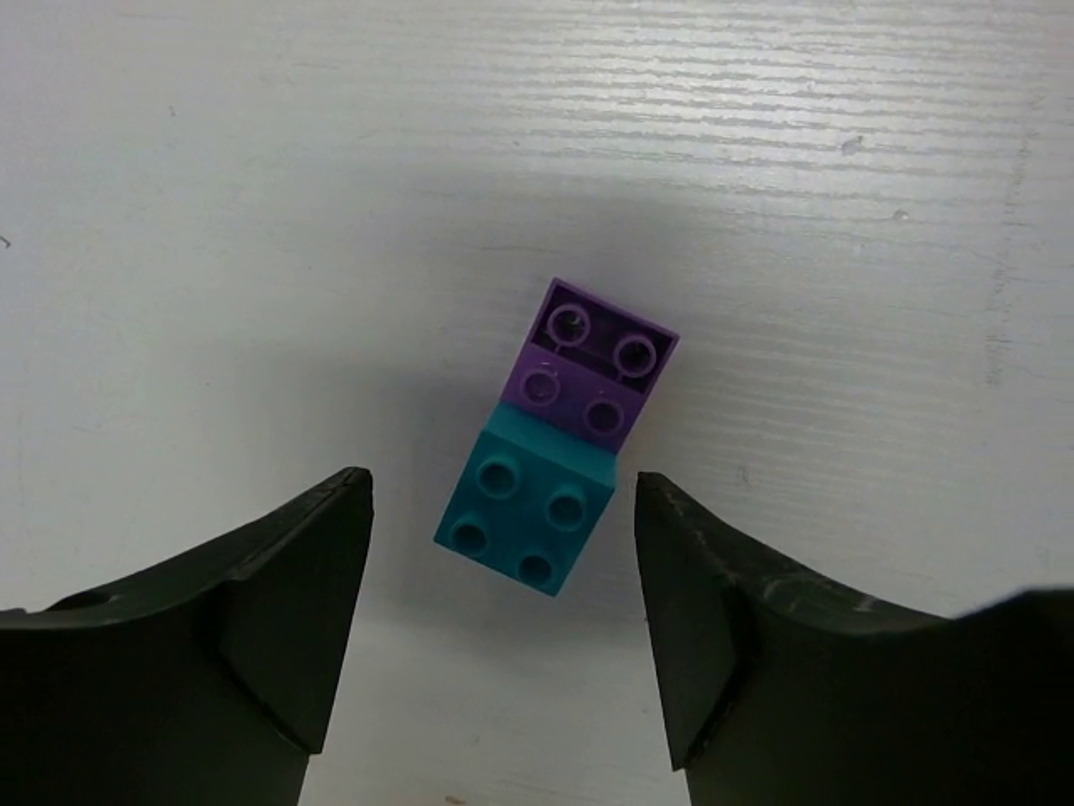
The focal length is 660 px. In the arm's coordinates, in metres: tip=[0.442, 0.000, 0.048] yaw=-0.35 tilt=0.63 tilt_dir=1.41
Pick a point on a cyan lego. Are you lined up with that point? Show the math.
Cyan lego: pixel (534, 487)
Spot straight below the gripper: (500, 483)
Offset right in the picture ~ 0.009 m
Offset up in the picture ~ 0.002 m
Picture right, in the arm's axes = (cos(yaw), sin(yaw)) = (cos(-0.35), sin(-0.35)) = (0.939, -0.343)
Picture up, in the arm's axes = (-sin(yaw), cos(yaw)) = (0.343, 0.939)
Move = offset right * picture right + offset up * picture up = 0.009 * (0.939, -0.343) + 0.002 * (0.343, 0.939) = (0.009, -0.001) m
New position = tip + move = (0.442, 0.000) + (0.009, -0.001) = (0.451, -0.001) m
Length of the move = sqrt(0.009**2 + (-0.001)**2) = 0.009 m
Lined up (within 0.02 m)? 0.009 < 0.02, so yes
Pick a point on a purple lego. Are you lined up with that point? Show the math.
Purple lego: pixel (591, 361)
Spot straight below the gripper: (500, 483)
Offset right in the picture ~ 0.019 m
Offset up in the picture ~ 0.026 m
Picture right, in the arm's axes = (cos(yaw), sin(yaw)) = (cos(-0.35), sin(-0.35)) = (0.939, -0.343)
Picture up, in the arm's axes = (-sin(yaw), cos(yaw)) = (0.343, 0.939)
Move = offset right * picture right + offset up * picture up = 0.019 * (0.939, -0.343) + 0.026 * (0.343, 0.939) = (0.027, 0.018) m
New position = tip + move = (0.442, 0.000) + (0.027, 0.018) = (0.469, 0.018) m
Length of the move = sqrt(0.027**2 + 0.018**2) = 0.032 m
Lined up (within 0.02 m)? 0.032 >= 0.02, so no
